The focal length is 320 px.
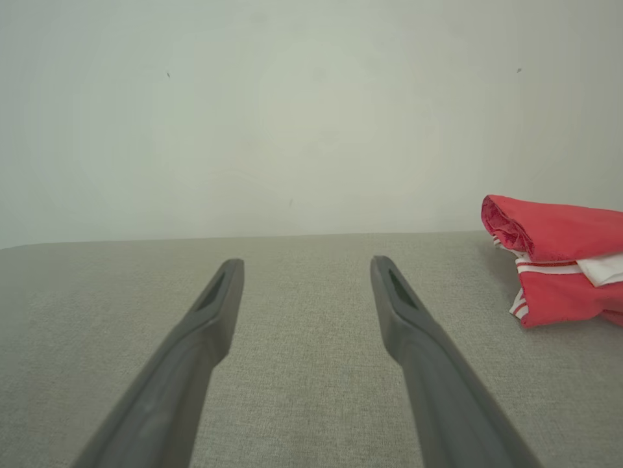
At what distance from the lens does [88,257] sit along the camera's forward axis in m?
0.439

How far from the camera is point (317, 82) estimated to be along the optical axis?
55.4cm

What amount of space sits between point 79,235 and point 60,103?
0.278 meters

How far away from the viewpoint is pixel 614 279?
9.03 inches

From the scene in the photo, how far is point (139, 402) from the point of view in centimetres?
5.8

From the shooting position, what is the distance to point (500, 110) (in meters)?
0.527

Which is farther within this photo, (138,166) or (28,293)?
(138,166)

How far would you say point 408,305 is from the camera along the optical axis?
0.288 ft

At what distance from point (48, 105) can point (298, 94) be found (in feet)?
1.615

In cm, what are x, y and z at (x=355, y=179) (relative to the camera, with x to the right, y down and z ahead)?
(8.2, -10.1, 60.4)

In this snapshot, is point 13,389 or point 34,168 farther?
point 34,168

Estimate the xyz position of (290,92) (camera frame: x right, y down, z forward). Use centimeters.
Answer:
(-3.6, -24.1, 56.6)

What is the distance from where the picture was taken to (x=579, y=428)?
0.176m

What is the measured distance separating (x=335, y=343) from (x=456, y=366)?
0.195 m

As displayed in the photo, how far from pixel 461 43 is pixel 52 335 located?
64.2 cm

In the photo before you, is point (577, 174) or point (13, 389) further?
point (577, 174)

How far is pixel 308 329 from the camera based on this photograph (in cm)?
26.9
